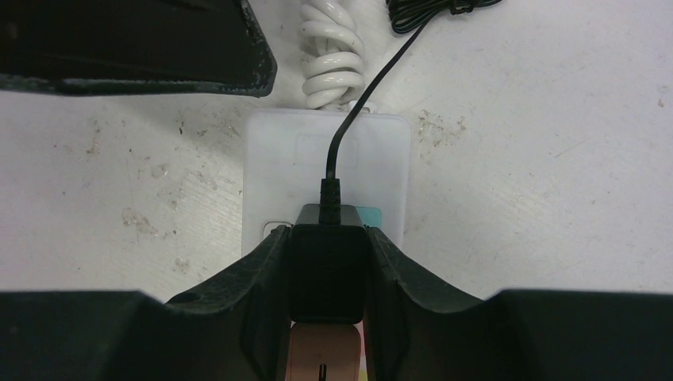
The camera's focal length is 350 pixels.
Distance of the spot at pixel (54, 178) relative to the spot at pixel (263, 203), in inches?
Roughly 5.1 inches in a straight line.
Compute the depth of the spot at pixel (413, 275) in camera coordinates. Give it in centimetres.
About 9.0 centimetres from the camera.
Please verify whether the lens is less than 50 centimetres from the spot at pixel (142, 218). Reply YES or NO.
YES
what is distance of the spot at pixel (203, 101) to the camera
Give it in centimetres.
Its depth is about 18.8 centimetres.
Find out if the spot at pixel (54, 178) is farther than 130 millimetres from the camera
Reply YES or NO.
YES
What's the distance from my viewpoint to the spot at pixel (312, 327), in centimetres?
I'd say 11.8 centimetres.
